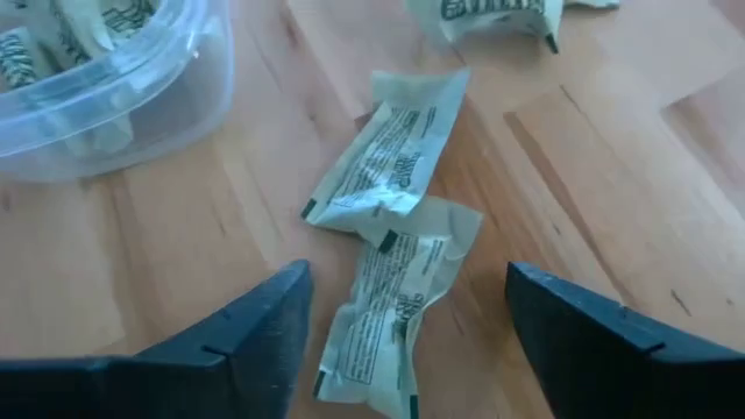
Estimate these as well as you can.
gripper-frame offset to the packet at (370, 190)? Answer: Left: 0.5 inches / up: 0.9 inches / forward: 0.3 inches
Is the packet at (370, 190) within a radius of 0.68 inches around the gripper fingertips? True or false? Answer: False
